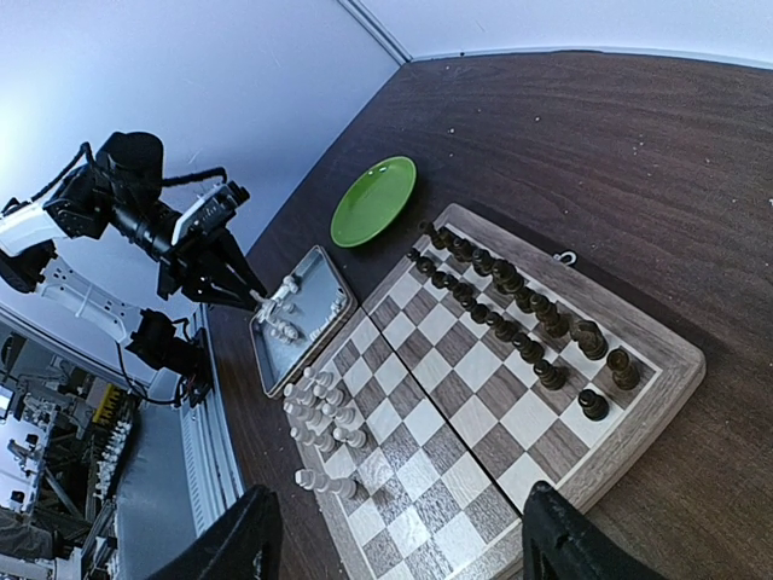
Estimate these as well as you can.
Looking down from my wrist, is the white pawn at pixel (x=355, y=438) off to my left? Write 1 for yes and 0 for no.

1

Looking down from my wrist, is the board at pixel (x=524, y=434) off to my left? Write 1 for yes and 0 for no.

0

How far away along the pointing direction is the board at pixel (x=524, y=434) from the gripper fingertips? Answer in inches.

Roughly 4.8 in.

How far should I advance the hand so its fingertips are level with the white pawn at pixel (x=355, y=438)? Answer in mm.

185 mm or so.

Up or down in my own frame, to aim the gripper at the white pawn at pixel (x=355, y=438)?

The gripper should go down.

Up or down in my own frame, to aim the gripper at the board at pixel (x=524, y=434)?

It's down in the gripper's frame.

